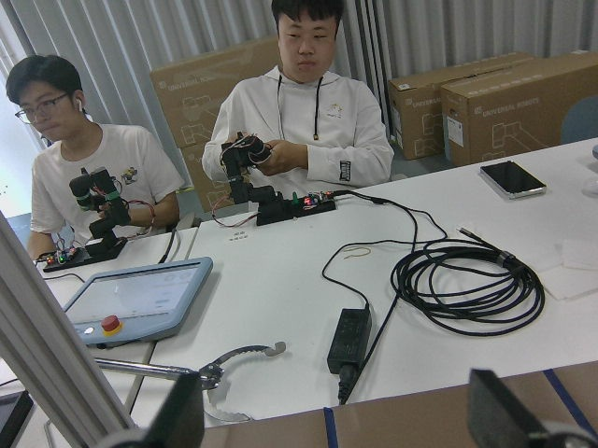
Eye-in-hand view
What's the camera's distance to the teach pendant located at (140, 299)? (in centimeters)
Approx. 82.7 cm
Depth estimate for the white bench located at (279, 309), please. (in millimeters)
Approx. 754 mm
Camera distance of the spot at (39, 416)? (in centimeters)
Approx. 65.5 cm
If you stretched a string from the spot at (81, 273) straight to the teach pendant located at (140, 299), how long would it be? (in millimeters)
Approx. 287 mm
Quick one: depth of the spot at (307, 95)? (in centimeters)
Approx. 129.6 cm
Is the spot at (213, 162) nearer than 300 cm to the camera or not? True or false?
True
